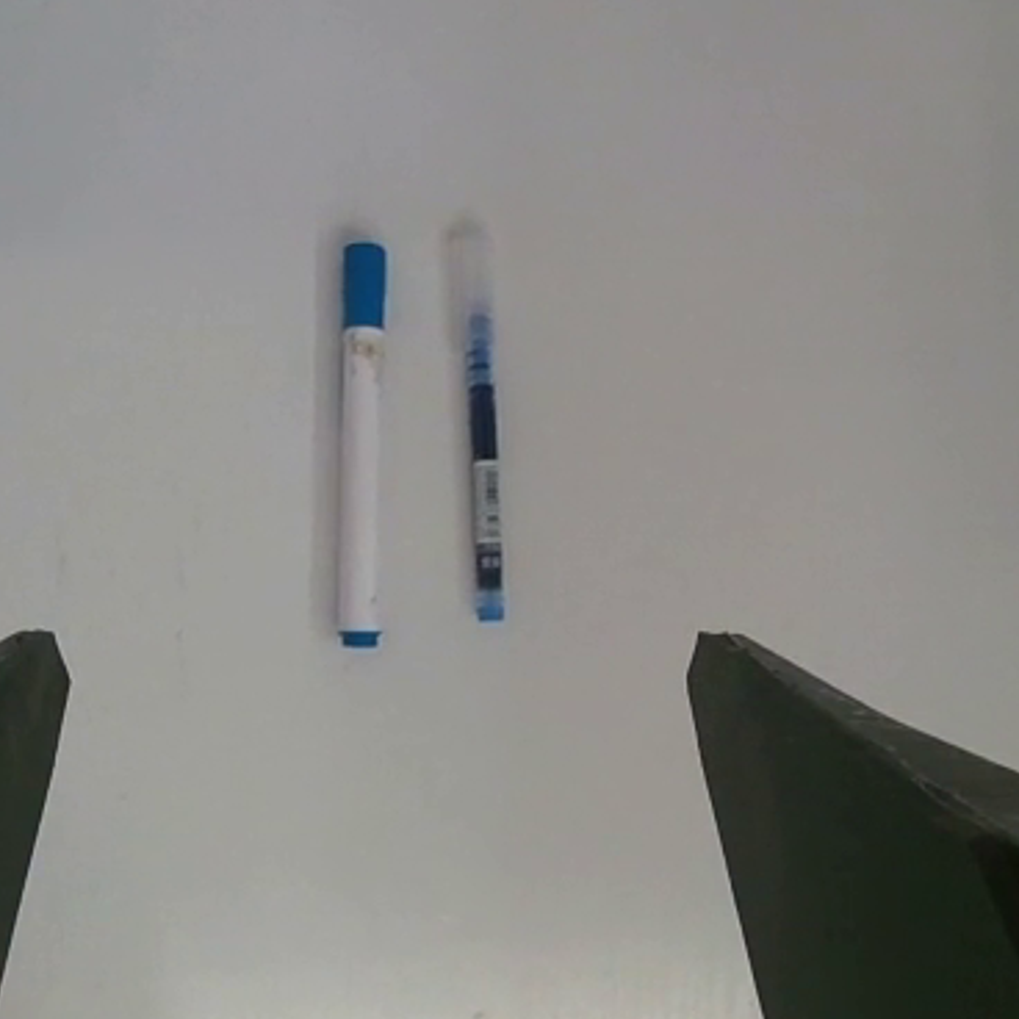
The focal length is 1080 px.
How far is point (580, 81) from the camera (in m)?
0.415
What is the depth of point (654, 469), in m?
0.405
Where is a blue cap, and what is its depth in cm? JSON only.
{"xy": [366, 261], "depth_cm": 38.7}
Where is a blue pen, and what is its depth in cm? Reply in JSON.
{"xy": [472, 289], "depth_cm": 40.2}
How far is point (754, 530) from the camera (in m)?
0.408
